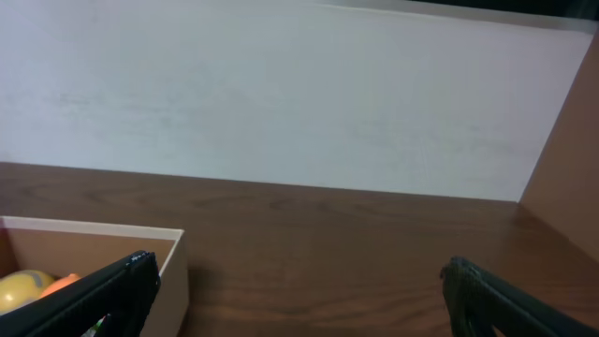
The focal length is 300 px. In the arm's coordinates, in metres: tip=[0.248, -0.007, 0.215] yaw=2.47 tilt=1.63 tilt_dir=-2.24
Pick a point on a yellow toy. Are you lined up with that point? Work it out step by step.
Yellow toy: pixel (23, 286)
Going straight down, the gripper lands: below the image
Gap right in the image ≈ -0.242 m
Gap up in the image ≈ 0.136 m
Image right, in the arm's axes = (cos(yaw), sin(yaw)) = (cos(2.47), sin(2.47)) = (-0.783, 0.622)
Image up, in the arm's axes = (-sin(yaw), cos(yaw)) = (-0.622, -0.783)
Move = gap right * image right + gap up * image up = -0.242 * (-0.783, 0.622) + 0.136 * (-0.622, -0.783) = (0.105, -0.257) m
New position = tip + move = (0.248, -0.007) + (0.105, -0.257) = (0.353, -0.264) m
Distance to move = sqrt(0.105^2 + (-0.257)^2) = 0.278 m
Lined up (within 0.02 m)? 0.278 >= 0.02, so no
